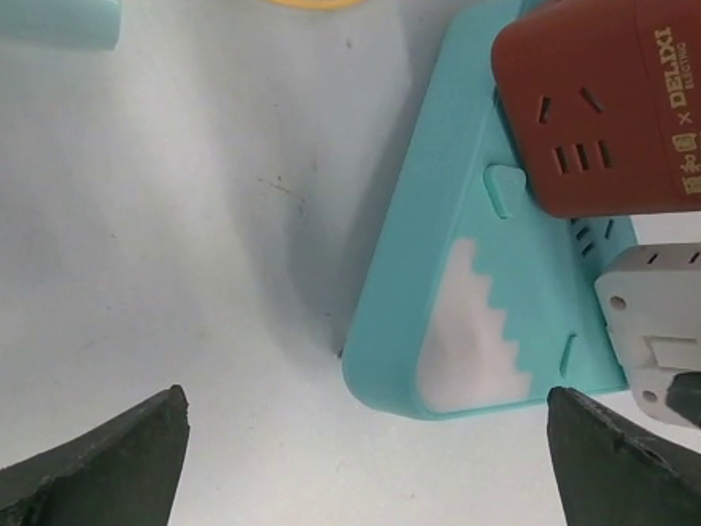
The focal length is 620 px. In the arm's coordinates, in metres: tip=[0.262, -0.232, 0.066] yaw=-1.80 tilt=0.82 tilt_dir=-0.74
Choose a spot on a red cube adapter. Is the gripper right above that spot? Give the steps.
Red cube adapter: pixel (654, 69)
Where the gripper would land: (280, 352)
Offset right in the picture ≈ 0.062 m
Offset up in the picture ≈ 0.077 m
Picture right, in the arm's axes = (cos(yaw), sin(yaw)) = (cos(-1.80), sin(-1.80)) = (-0.227, -0.974)
Picture up, in the arm's axes = (-sin(yaw), cos(yaw)) = (0.974, -0.227)
Move = offset right × picture right + offset up × picture up = 0.062 × (-0.227, -0.974) + 0.077 × (0.974, -0.227) = (0.061, -0.078) m
Target = tip + move = (0.262, -0.232) + (0.061, -0.078) = (0.323, -0.310) m
Distance to move = √(0.061² + (-0.078)²) = 0.099 m
Lined up (within 0.02 m)? 0.099 ≥ 0.02, so no
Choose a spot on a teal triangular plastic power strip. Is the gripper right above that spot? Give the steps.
Teal triangular plastic power strip: pixel (431, 226)
Where the gripper would land: (280, 352)
Offset right in the picture ≈ 0.030 m
Offset up in the picture ≈ 0.041 m
Picture right, in the arm's axes = (cos(yaw), sin(yaw)) = (cos(-1.80), sin(-1.80)) = (-0.227, -0.974)
Picture up, in the arm's axes = (-sin(yaw), cos(yaw)) = (0.974, -0.227)
Move = offset right × picture right + offset up × picture up = 0.030 × (-0.227, -0.974) + 0.041 × (0.974, -0.227) = (0.033, -0.039) m
Target = tip + move = (0.262, -0.232) + (0.033, -0.039) = (0.295, -0.271) m
Distance to move = √(0.033² + (-0.039)²) = 0.051 m
Lined up (within 0.02 m)? 0.051 ≥ 0.02, so no
